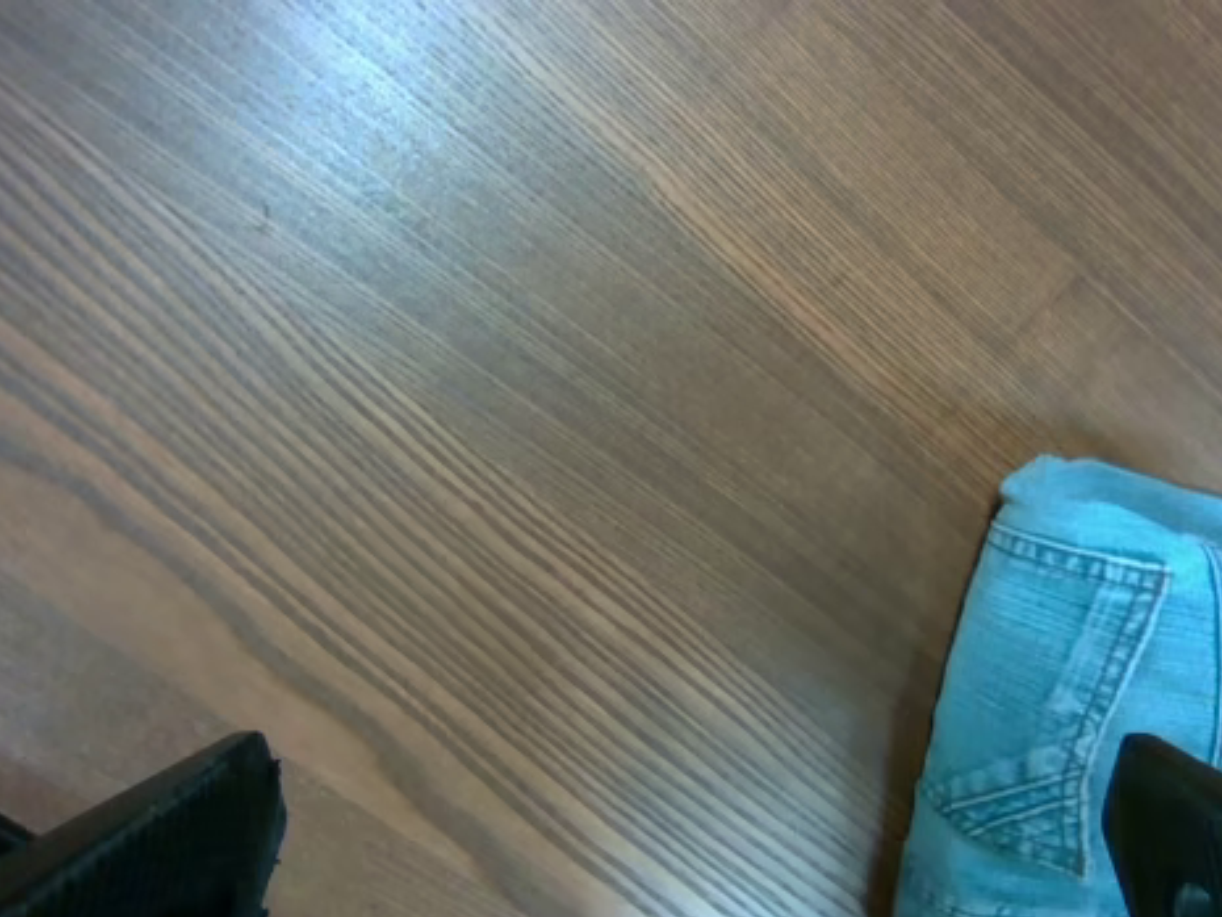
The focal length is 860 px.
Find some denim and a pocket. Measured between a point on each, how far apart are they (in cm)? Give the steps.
Denim: at (1181, 618), depth ≈ 32.2 cm
Pocket: at (1063, 603), depth ≈ 33.4 cm
Offset in the image plane ≈ 4.0 cm
Depth offset = 33.4 - 32.2 = 1.2 cm
Straight-line distance = √(offset in the image plane² + depth offset²) = √(4.0² + 1.2²) = 4.2 cm
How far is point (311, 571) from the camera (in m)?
0.342
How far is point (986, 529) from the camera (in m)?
0.379
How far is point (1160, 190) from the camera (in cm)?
36.7
